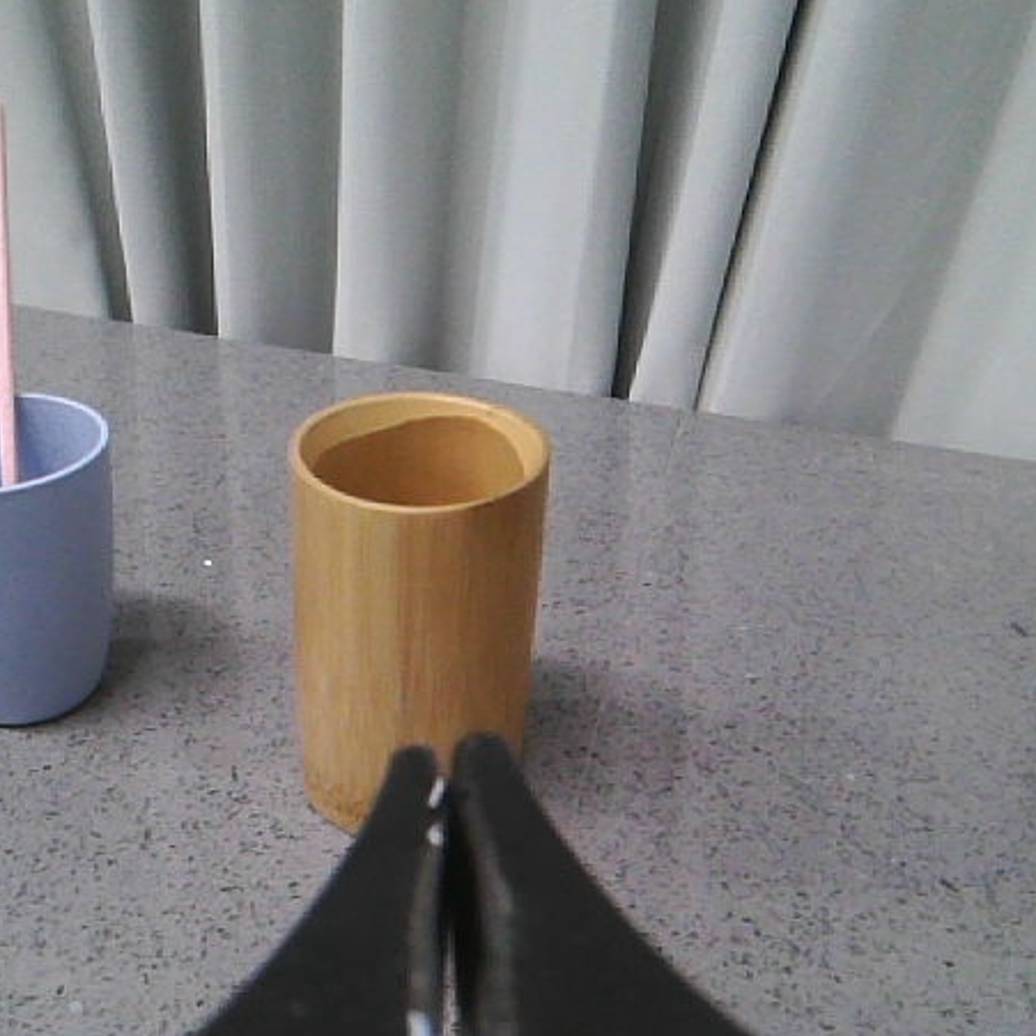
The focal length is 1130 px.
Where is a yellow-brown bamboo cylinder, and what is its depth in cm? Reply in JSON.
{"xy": [416, 485], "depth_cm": 38.9}
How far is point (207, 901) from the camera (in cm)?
35.0
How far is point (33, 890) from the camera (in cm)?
35.2
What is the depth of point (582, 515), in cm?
57.4
